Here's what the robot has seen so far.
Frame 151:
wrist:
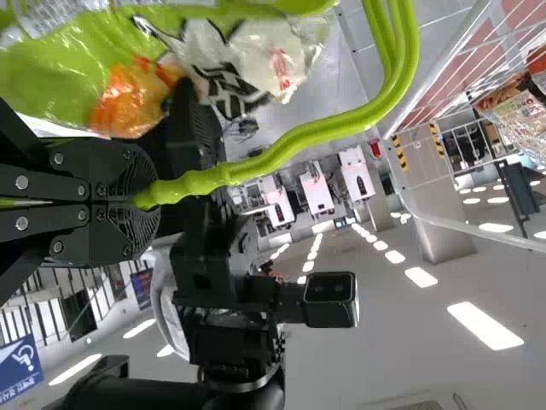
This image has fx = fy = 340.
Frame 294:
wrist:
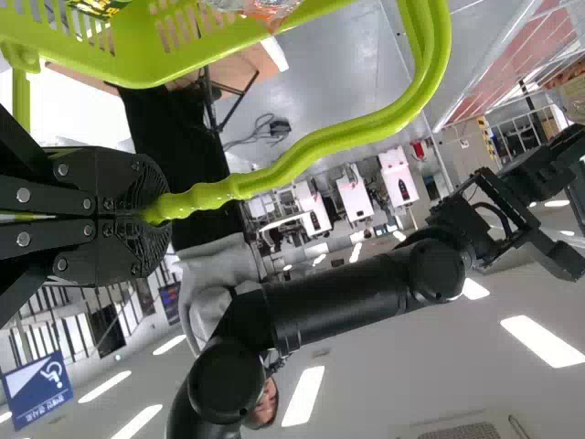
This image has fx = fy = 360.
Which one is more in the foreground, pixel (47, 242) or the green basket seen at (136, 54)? pixel (47, 242)
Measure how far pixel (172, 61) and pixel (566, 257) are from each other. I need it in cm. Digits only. 51.9
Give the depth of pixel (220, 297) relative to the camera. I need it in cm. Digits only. 142.3
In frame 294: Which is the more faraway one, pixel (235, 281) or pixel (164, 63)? pixel (235, 281)
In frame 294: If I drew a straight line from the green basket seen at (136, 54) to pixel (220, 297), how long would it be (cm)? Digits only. 113.8
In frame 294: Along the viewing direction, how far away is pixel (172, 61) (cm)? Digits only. 41.8
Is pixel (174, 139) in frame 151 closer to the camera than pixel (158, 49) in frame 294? yes
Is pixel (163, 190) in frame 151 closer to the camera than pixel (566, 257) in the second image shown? yes
